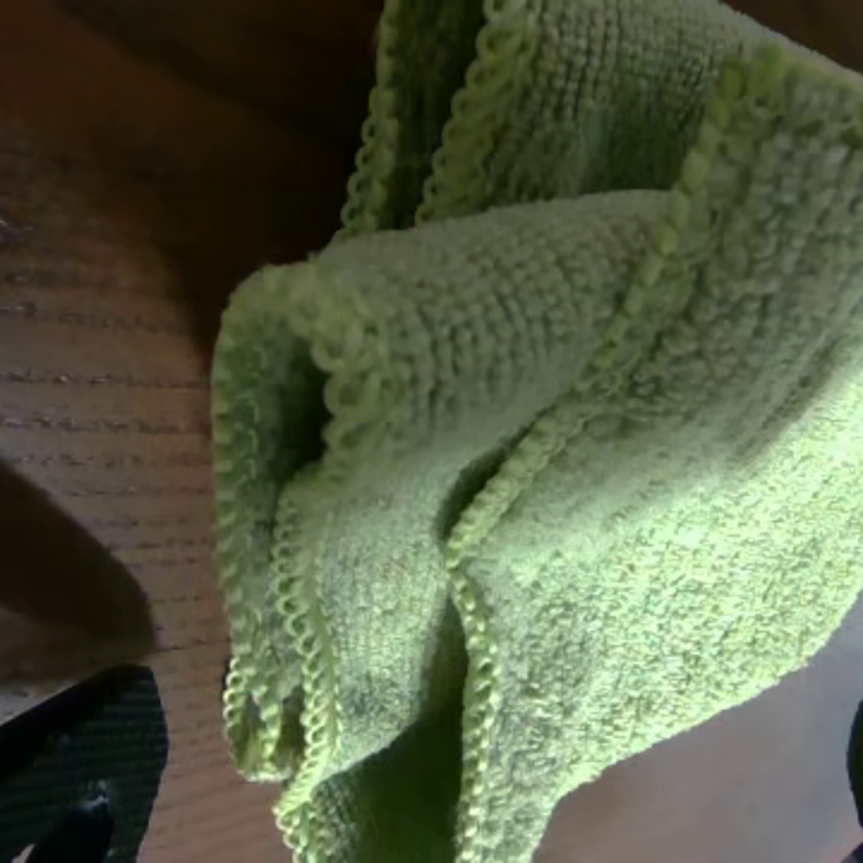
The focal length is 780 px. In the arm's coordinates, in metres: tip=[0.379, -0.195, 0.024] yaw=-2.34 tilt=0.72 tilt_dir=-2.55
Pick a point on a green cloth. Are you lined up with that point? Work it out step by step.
Green cloth: at (598, 406)
Spot straight below the gripper: (491, 708)
Error right in the picture ≈ 0.006 m
Error up in the picture ≈ 0.044 m
Picture right, in the arm's axes = (cos(yaw), sin(yaw)) = (cos(-2.34), sin(-2.34)) = (-0.696, -0.718)
Picture up, in the arm's axes = (-sin(yaw), cos(yaw)) = (0.718, -0.696)
Move = error right * picture right + error up * picture up = 0.006 * (-0.696, -0.718) + 0.044 * (0.718, -0.696) = (0.027, -0.035) m
New position = tip + move = (0.379, -0.195) + (0.027, -0.035) = (0.406, -0.230) m
Distance to move = sqrt(0.027^2 + (-0.035)^2) = 0.044 m
Lined up (within 0.02 m)? 0.044 >= 0.02, so no
